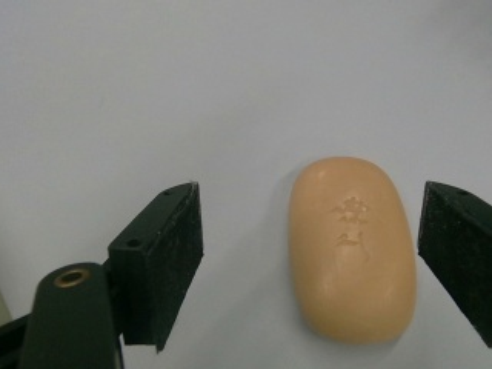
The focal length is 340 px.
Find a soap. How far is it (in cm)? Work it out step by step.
Location: (349, 240)
Edge pixels: (352, 159), (352, 342)
Apparent size = 342 - 159 = 183 px
Real size: about 8.5 cm
Depth = focal length * real size / apparent size = 340 * 8.5 / 183 = 15.8 cm
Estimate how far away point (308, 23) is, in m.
0.266
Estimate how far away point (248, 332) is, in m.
0.152
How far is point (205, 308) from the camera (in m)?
0.157
